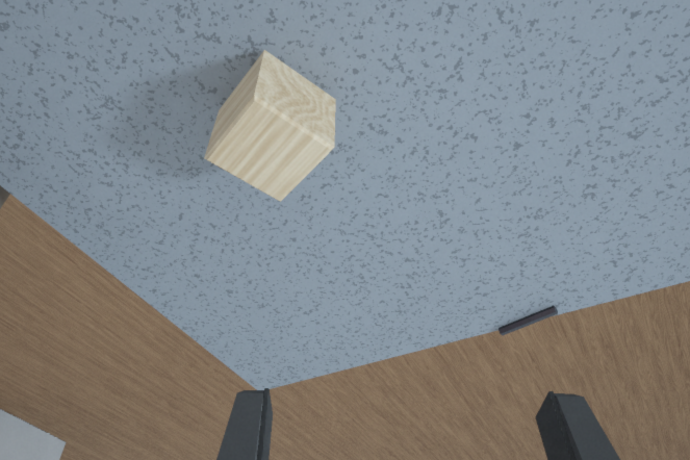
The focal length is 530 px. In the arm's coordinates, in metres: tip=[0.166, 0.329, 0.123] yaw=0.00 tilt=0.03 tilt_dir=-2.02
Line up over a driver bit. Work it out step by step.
Driver bit: pixel (528, 321)
Spot straight below the gripper: (376, 66)
Offset right in the image ≈ 0.112 m
Offset up in the image ≈ -0.185 m
Image right, in the arm's axes = (cos(yaw), sin(yaw)) = (cos(0.00), sin(0.00)) = (1.000, 0.000)
Image up, in the arm's axes = (-sin(yaw), cos(yaw)) = (0.000, 1.000)
Move = offset right × image right + offset up × image up = 0.112 × (1.000, 0.000) + (-0.185) × (0.000, 1.000) = (0.112, -0.185) m
Target = tip + move = (0.166, 0.329) + (0.112, -0.185) = (0.278, 0.144) m
Length of the move = √(0.112² + (-0.185)²) = 0.216 m
Lined up to begin with (within 0.02 m)? 0.216 ≥ 0.02, so no
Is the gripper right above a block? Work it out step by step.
Block: pixel (273, 128)
Spot straight below the gripper: (376, 66)
Offset right in the image ≈ -0.043 m
Offset up in the image ≈ -0.006 m
Image right, in the arm's axes = (cos(yaw), sin(yaw)) = (cos(0.00), sin(0.00)) = (1.000, 0.000)
Image up, in the arm's axes = (-sin(yaw), cos(yaw)) = (0.000, 1.000)
Move = offset right × image right + offset up × image up = -0.043 × (1.000, 0.000) + (-0.006) × (0.000, 1.000) = (-0.043, -0.006) m
Target = tip + move = (0.166, 0.329) + (-0.043, -0.006) = (0.123, 0.323) m
Length of the move = √((-0.043)² + (-0.006)²) = 0.043 m
Lined up (within 0.02 m)? 0.043 ≥ 0.02, so no
